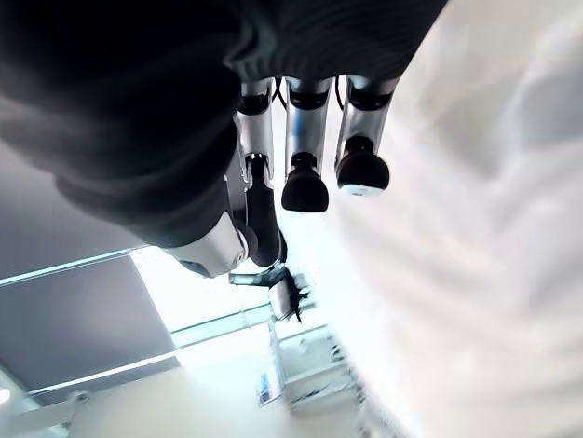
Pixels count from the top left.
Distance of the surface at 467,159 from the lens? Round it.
The camera is 17 centimeters from the surface at 467,159.
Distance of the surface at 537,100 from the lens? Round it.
The camera is 13 centimeters from the surface at 537,100.
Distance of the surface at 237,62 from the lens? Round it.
The camera is 7 centimeters from the surface at 237,62.
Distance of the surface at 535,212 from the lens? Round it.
The camera is 14 centimeters from the surface at 535,212.
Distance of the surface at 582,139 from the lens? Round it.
The camera is 12 centimeters from the surface at 582,139.
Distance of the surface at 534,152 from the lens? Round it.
The camera is 14 centimeters from the surface at 534,152.
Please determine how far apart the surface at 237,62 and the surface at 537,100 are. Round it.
Just about 13 centimeters.
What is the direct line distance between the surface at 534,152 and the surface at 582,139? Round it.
My estimate is 2 centimeters.
